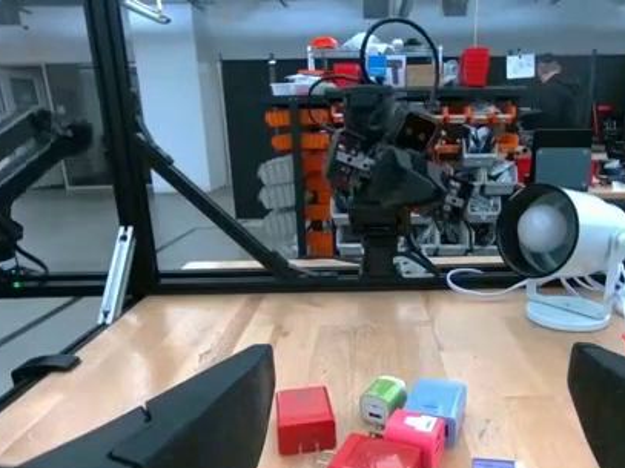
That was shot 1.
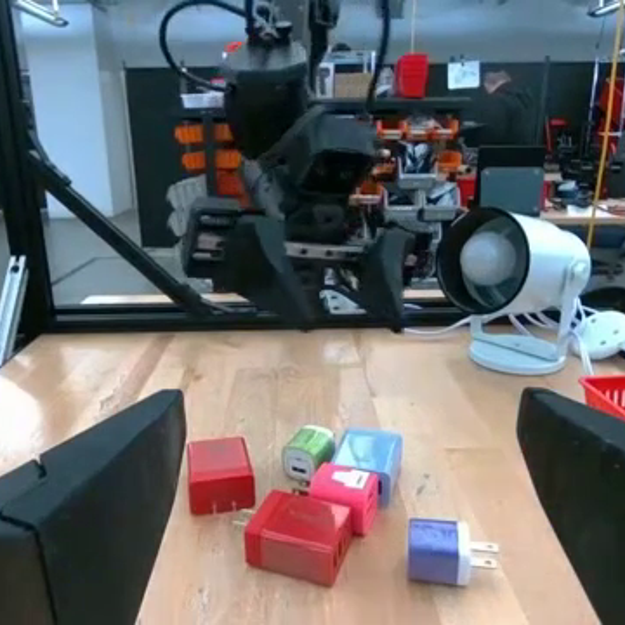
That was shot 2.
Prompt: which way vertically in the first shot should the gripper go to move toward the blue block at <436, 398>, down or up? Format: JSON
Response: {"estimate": "down"}

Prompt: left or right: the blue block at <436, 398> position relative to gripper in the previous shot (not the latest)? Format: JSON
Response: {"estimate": "right"}

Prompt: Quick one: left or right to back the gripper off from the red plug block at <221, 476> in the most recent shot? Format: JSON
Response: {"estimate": "right"}

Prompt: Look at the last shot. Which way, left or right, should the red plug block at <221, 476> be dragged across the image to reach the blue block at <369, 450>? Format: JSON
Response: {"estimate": "right"}

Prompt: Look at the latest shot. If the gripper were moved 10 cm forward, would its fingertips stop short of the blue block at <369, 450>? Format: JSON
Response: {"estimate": true}

